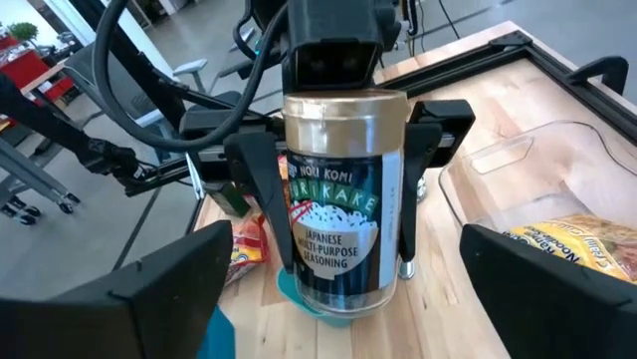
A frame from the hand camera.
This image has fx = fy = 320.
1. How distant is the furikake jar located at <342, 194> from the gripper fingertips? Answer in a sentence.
Measured at the fingertips, my distance to the furikake jar located at <342, 194> is 0.037m.
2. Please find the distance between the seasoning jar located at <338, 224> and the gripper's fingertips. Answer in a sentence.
The seasoning jar located at <338, 224> lies roughly 0.039m from the fingertips.
